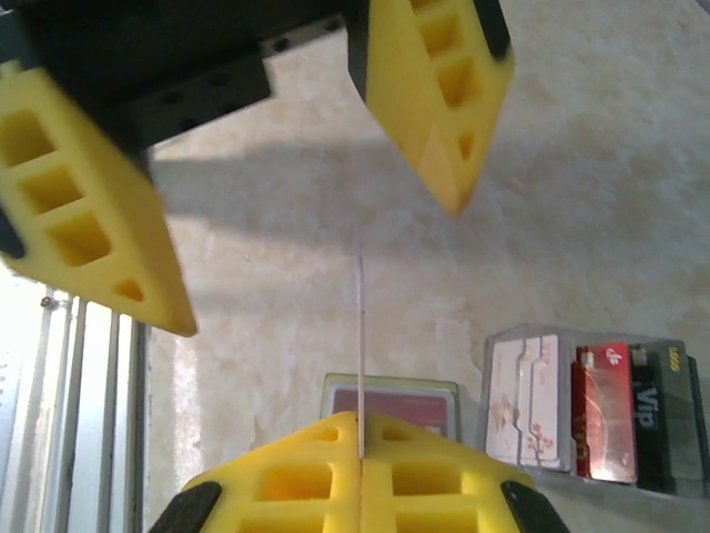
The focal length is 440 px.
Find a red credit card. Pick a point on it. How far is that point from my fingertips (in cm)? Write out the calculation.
Where the fingertips would meet: pixel (358, 436), depth ≈ 9.3 cm
Red credit card: pixel (602, 400), depth ≈ 28.4 cm
Ahead = object depth - fingertip depth = 28.4 - 9.3 = 19.1 cm
Right of the fingertips ≈ 16.2 cm
Down from the fingertips ≈ 4.9 cm
Total distance = √(ahead² + right² + down²) = √(19.1² + 16.2² + 4.9²) = 25.5 cm
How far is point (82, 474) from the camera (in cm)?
32.3
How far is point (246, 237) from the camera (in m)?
0.416
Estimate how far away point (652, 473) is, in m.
0.264
